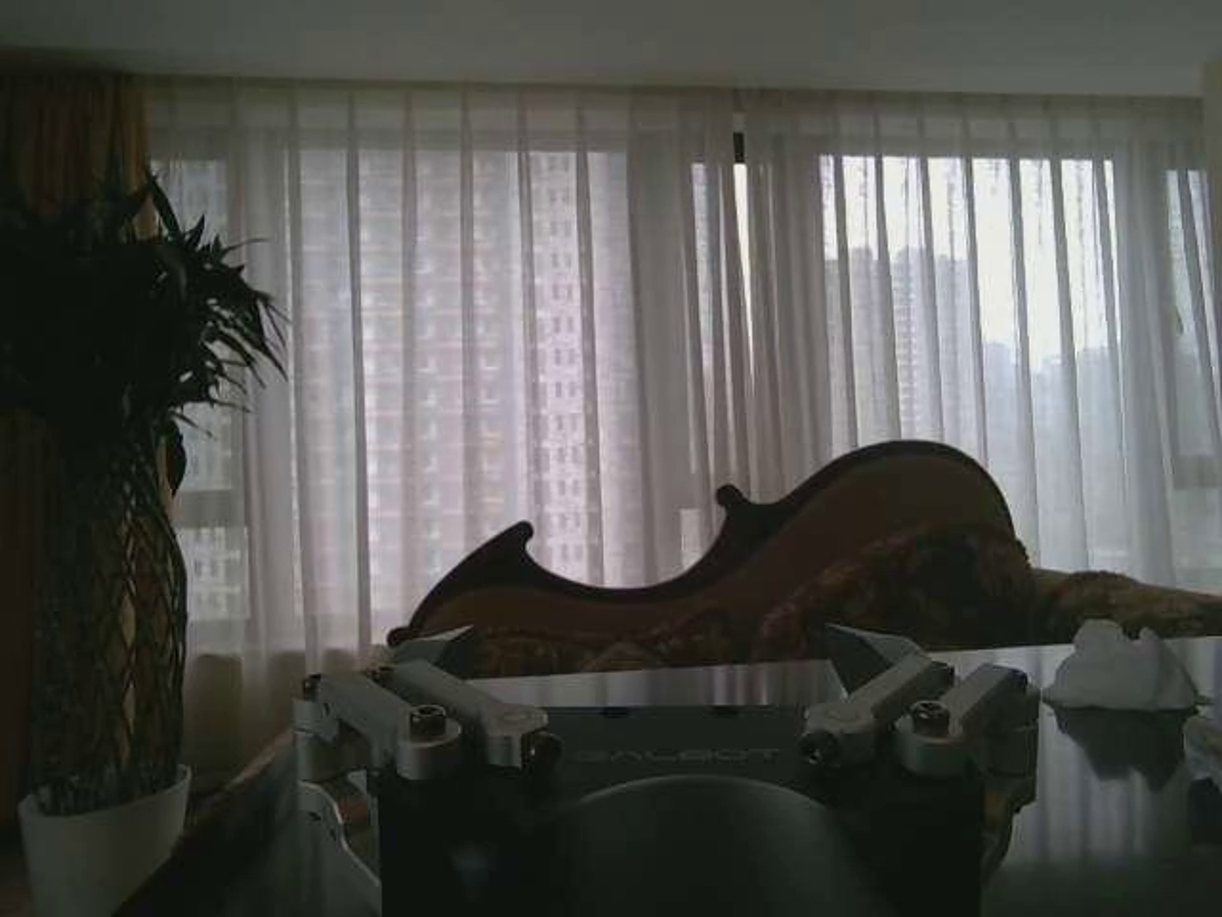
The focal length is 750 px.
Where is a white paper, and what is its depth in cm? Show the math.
Pixel: (1117, 669)
Edge pixels: (1118, 709), (1120, 628)
Apparent span = sqrt((1120 - 1118)**2 + (709 - 628)**2) = 81 px
Real span ~ 6.0 cm
Depth = focal length * real span / apparent span = 750 * 6.0 / 81 = 55.6 cm
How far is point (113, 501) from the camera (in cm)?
169.6
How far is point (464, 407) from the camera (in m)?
2.494
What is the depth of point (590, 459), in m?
2.533
